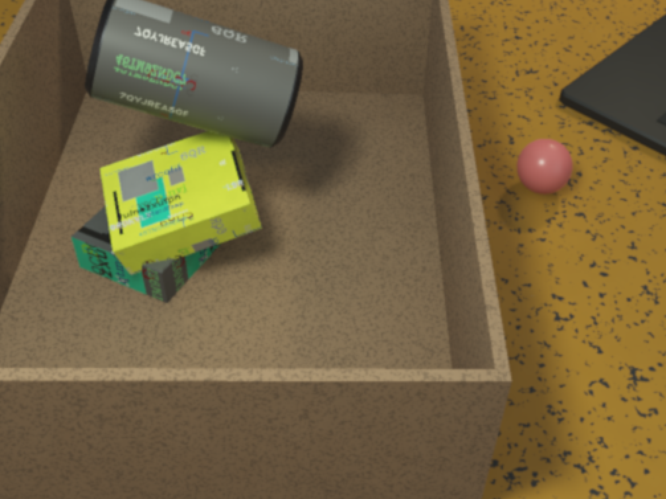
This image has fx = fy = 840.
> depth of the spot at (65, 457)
Roughly 0.422 meters.
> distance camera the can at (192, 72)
Roughly 0.509 meters.
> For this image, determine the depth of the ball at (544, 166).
Roughly 0.619 meters.
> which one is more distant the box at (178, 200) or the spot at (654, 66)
The spot at (654, 66).
